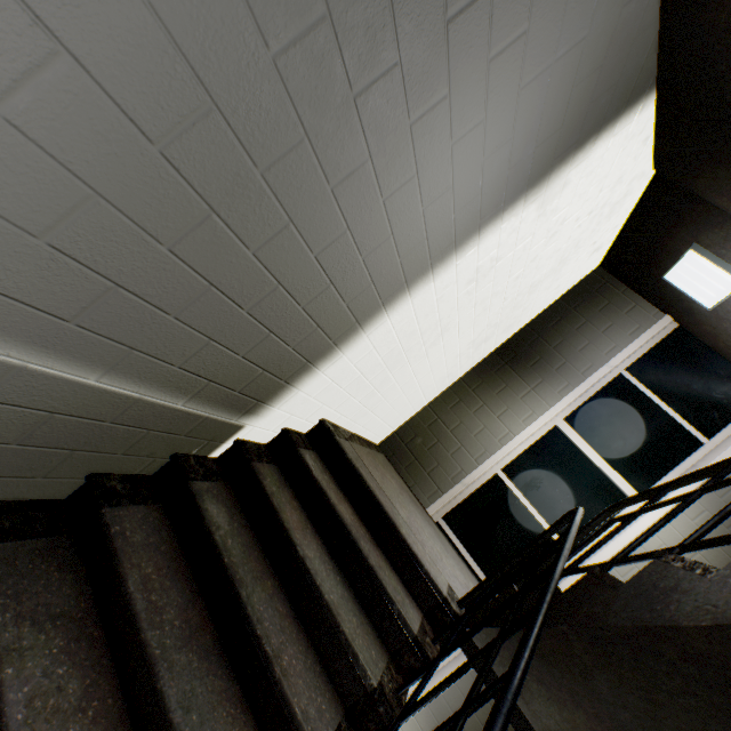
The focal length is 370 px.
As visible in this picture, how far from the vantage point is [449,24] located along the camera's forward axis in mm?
1026

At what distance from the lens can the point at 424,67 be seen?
1079 mm

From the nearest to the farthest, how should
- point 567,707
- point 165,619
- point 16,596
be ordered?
1. point 16,596
2. point 165,619
3. point 567,707

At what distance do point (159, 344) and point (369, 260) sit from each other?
0.90 meters

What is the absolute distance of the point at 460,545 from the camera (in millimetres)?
3938

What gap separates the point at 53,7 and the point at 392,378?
254cm

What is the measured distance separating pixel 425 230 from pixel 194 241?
3.40ft

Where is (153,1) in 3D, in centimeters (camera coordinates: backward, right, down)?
(-66, -38, -66)

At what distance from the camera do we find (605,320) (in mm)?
4105

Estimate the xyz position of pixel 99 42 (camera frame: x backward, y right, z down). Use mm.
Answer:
(-659, -479, -582)

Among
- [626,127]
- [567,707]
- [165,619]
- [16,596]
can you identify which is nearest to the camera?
[16,596]

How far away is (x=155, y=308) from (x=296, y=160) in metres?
0.62

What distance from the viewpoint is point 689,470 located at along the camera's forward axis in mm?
3596

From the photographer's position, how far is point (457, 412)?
4203mm

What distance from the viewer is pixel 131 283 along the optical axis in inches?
40.6

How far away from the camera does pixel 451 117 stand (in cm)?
128

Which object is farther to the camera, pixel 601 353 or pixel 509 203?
pixel 601 353

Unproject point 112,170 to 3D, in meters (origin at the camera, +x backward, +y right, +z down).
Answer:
(-0.81, -0.56, -0.43)

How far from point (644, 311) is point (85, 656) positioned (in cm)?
516

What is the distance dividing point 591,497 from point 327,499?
3.10m

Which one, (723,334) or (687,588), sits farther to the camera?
(723,334)

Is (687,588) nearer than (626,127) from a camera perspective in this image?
Yes

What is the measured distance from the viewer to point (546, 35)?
127cm
